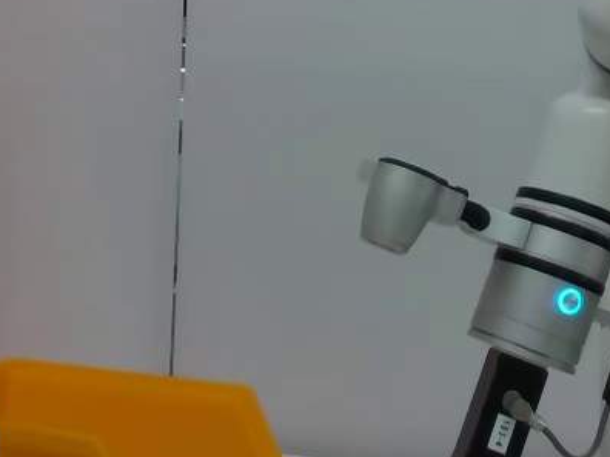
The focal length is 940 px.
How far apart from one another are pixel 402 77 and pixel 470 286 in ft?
0.666

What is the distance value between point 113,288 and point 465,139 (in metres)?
0.344

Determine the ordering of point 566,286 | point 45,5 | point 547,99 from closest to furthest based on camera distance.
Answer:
1. point 566,286
2. point 45,5
3. point 547,99

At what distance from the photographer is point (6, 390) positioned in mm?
623

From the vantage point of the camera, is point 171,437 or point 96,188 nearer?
point 171,437

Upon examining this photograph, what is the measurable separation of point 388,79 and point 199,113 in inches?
7.49

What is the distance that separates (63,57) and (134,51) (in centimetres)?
11.0

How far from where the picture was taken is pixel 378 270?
874 millimetres

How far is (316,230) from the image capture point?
35.02 inches

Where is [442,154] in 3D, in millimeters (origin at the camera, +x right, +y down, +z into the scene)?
(127, -68, 856)

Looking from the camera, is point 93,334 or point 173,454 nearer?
point 173,454

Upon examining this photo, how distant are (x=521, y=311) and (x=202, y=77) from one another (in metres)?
0.493

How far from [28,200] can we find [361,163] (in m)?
0.304

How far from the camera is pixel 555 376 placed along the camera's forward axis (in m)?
0.836

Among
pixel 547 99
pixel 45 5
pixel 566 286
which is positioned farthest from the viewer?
pixel 547 99

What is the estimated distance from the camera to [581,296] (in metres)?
0.520

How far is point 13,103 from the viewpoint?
692 millimetres

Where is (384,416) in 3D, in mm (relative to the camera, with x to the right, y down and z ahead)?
(73, 173, 874)

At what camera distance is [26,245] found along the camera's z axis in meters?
0.717

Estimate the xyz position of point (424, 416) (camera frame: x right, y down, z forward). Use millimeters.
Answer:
(109, 171, 865)

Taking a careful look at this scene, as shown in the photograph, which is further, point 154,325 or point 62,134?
point 154,325

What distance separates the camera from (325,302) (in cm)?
88.8

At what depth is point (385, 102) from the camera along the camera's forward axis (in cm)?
87.0
